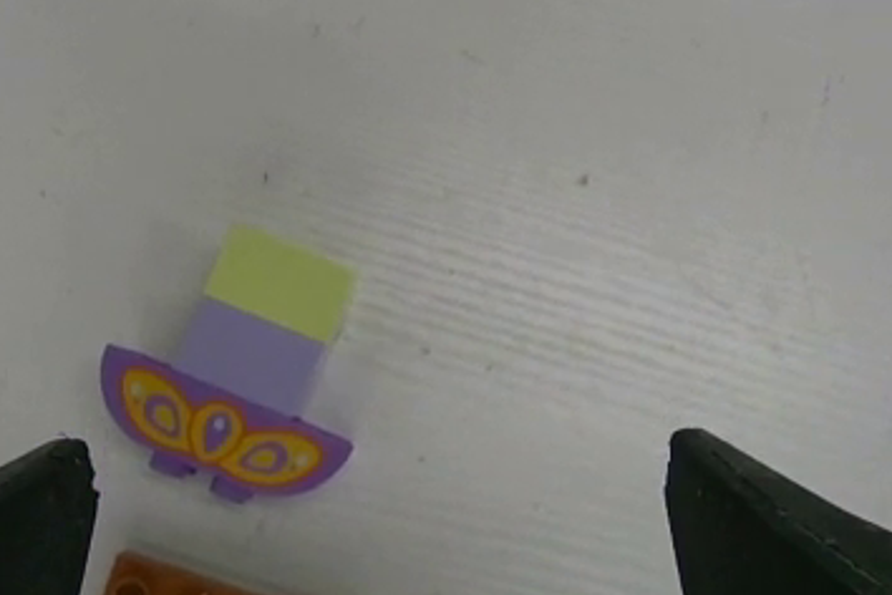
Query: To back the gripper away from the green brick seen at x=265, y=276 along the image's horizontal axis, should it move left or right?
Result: Right.
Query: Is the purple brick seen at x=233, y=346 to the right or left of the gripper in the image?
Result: Left.
